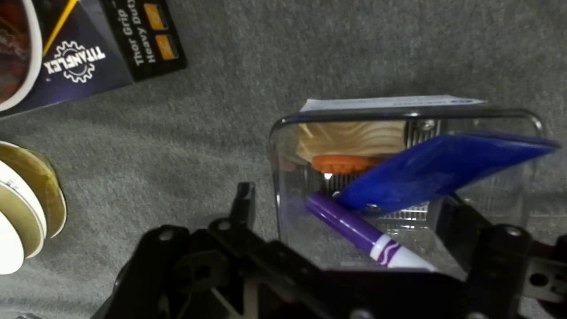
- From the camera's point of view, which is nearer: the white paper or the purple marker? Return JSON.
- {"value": "purple marker"}
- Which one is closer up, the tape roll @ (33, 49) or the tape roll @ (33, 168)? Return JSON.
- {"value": "tape roll @ (33, 49)"}
